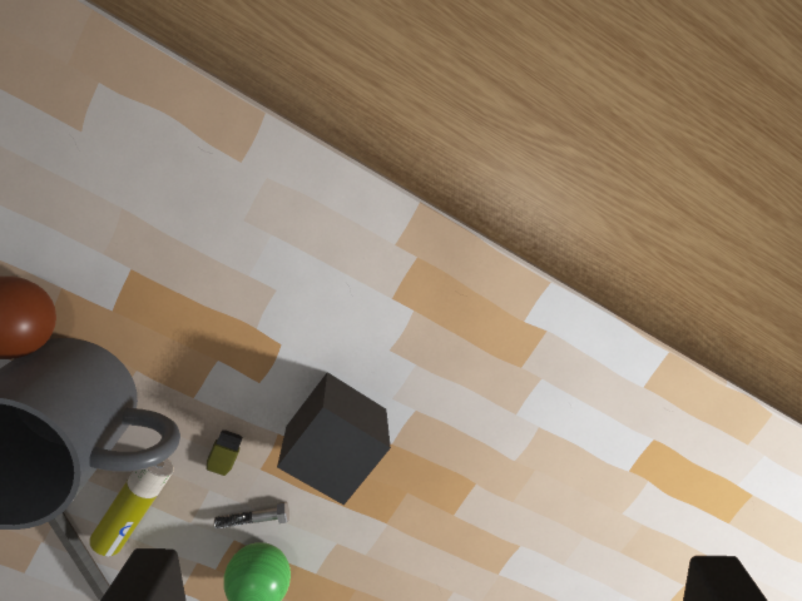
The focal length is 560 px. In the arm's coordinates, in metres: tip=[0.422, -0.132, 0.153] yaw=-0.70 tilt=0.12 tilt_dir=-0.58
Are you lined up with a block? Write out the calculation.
Block: pixel (335, 440)
Where the gripper would land: (380, 277)
Gap right in the image ≈ -0.029 m
Gap up in the image ≈ -0.081 m
Image right, in the arm's axes = (cos(yaw), sin(yaw)) = (cos(-0.70), sin(-0.70)) = (0.765, -0.644)
Image up, in the arm's axes = (-sin(yaw), cos(yaw)) = (0.644, 0.765)
Move = gap right × image right + gap up × image up = -0.029 × (0.765, -0.644) + (-0.081) × (0.644, 0.765) = (-0.074, -0.043) m
New position = tip + move = (0.422, -0.132) + (-0.074, -0.043) = (0.348, -0.175) m
Distance to move = √((-0.074)² + (-0.043)²) = 0.086 m
Lined up (within 0.02 m)? 0.086 ≥ 0.02, so no
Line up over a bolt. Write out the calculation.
Bolt: pixel (255, 516)
Where the gripper would land: (380, 277)
Gap right in the image ≈ -0.086 m
Gap up in the image ≈ -0.157 m
Image right, in the arm's axes = (cos(yaw), sin(yaw)) = (cos(-0.70), sin(-0.70)) = (0.765, -0.644)
Image up, in the arm's axes = (-sin(yaw), cos(yaw)) = (0.644, 0.765)
Move = gap right × image right + gap up × image up = -0.086 × (0.765, -0.644) + (-0.157) × (0.644, 0.765) = (-0.167, -0.065) m
New position = tip + move = (0.422, -0.132) + (-0.167, -0.065) = (0.255, -0.197) m
Distance to move = √((-0.167)² + (-0.065)²) = 0.179 m
Lined up before the move (within 0.02 m)? 0.179 ≥ 0.02, so no
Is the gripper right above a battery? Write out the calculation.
Battery: pixel (129, 507)
Where the gripper would land: (380, 277)
Gap right in the image ≈ -0.159 m
Gap up in the image ≈ -0.135 m
Image right, in the arm's axes = (cos(yaw), sin(yaw)) = (cos(-0.70), sin(-0.70)) = (0.765, -0.644)
Image up, in the arm's axes = (-sin(yaw), cos(yaw)) = (0.644, 0.765)
Move = gap right × image right + gap up × image up = -0.159 × (0.765, -0.644) + (-0.135) × (0.644, 0.765) = (-0.209, -0.001) m
New position = tip + move = (0.422, -0.132) + (-0.209, -0.001) = (0.213, -0.133) m
Distance to move = √((-0.209)² + (-0.001)²) = 0.209 m
Lined up (within 0.02 m)? 0.209 ≥ 0.02, so no
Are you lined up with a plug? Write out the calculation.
Plug: pixel (223, 452)
Where the gripper would land: (380, 277)
Gap right in the image ≈ -0.101 m
Gap up in the image ≈ -0.108 m
Image right, in the arm's axes = (cos(yaw), sin(yaw)) = (cos(-0.70), sin(-0.70)) = (0.765, -0.644)
Image up, in the arm's axes = (-sin(yaw), cos(yaw)) = (0.644, 0.765)
Move = gap right × image right + gap up × image up = -0.101 × (0.765, -0.644) + (-0.108) × (0.644, 0.765) = (-0.147, -0.018) m
New position = tip + move = (0.422, -0.132) + (-0.147, -0.018) = (0.275, -0.150) m
Distance to move = √((-0.147)² + (-0.018)²) = 0.148 m
Lined up (within 0.02 m)? 0.148 ≥ 0.02, so no
